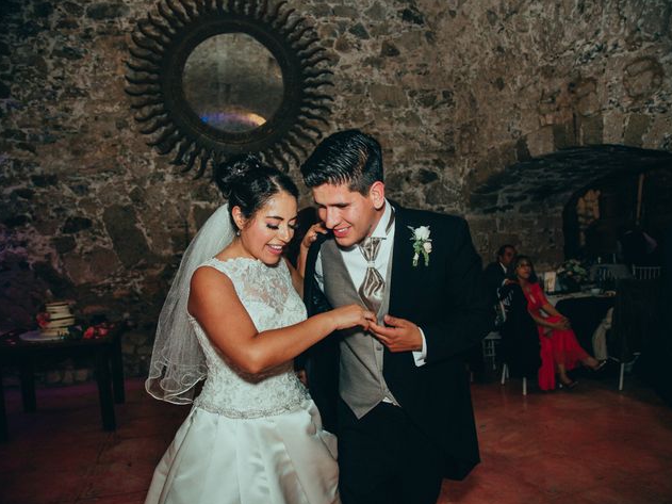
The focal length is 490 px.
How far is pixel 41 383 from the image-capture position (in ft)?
15.7

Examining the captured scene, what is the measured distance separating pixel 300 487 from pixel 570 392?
3338 millimetres

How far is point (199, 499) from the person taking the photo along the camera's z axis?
1.59 meters

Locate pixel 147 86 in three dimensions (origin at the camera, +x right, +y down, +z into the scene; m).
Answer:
(-1.86, -1.63, 4.80)

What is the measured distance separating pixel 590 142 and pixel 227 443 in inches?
145

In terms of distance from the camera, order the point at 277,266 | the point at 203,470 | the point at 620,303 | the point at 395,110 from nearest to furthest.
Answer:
1. the point at 203,470
2. the point at 277,266
3. the point at 620,303
4. the point at 395,110

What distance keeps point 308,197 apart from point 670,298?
3.33 metres

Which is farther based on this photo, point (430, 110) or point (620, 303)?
point (430, 110)

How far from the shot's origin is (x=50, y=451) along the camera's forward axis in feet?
11.1

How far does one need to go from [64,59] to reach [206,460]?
4524mm

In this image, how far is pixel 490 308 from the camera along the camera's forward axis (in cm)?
168

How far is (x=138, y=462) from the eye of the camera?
3140 millimetres

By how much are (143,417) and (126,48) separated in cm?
346

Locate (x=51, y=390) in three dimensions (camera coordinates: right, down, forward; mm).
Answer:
(-2762, 1345, 4713)

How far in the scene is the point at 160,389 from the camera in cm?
208

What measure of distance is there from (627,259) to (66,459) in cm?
650

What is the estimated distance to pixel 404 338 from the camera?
1514mm

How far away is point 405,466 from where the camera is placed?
172 cm

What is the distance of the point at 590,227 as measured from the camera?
324 inches

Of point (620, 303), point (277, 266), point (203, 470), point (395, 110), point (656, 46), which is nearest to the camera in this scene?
point (203, 470)

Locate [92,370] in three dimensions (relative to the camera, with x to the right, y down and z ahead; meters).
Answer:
(-2.47, 1.20, 4.91)

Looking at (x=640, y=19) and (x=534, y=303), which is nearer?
(x=640, y=19)

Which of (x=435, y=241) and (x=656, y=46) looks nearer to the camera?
(x=435, y=241)
